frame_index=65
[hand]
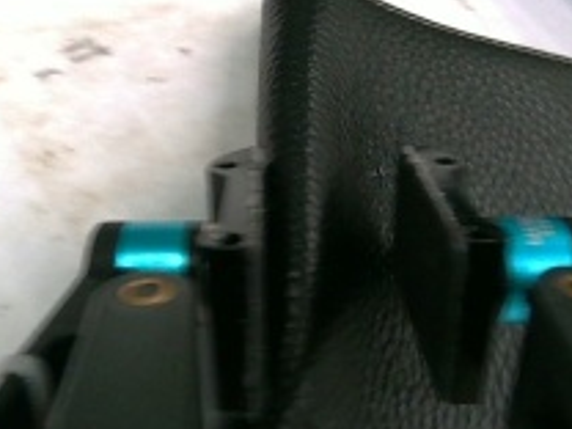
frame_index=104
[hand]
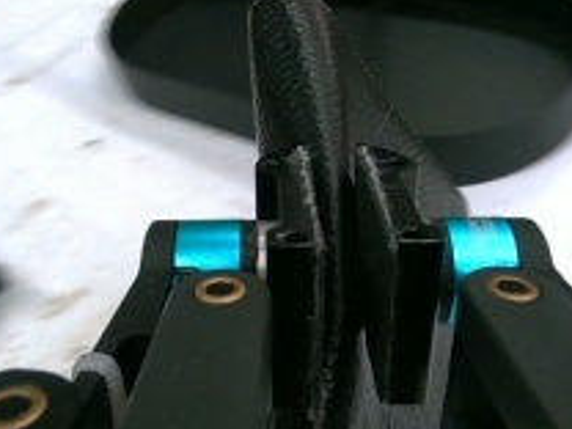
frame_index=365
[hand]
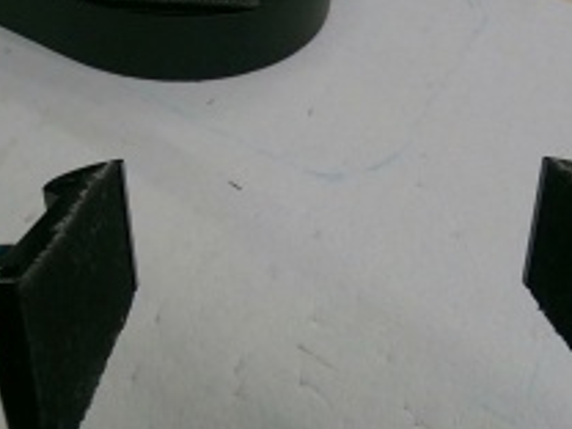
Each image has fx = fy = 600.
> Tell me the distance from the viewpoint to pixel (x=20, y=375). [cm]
~7.3cm
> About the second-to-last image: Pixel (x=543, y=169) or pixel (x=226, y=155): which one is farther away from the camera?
Pixel (x=226, y=155)
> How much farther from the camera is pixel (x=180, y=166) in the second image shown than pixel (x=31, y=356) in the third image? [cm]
23.9cm
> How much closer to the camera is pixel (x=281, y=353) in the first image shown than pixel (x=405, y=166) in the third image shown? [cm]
13.7cm
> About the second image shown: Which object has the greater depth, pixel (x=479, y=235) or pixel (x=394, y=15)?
Pixel (x=394, y=15)
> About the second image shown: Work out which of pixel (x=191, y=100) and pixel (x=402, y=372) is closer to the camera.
Pixel (x=402, y=372)
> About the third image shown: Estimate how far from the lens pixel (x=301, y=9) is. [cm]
~24.8cm
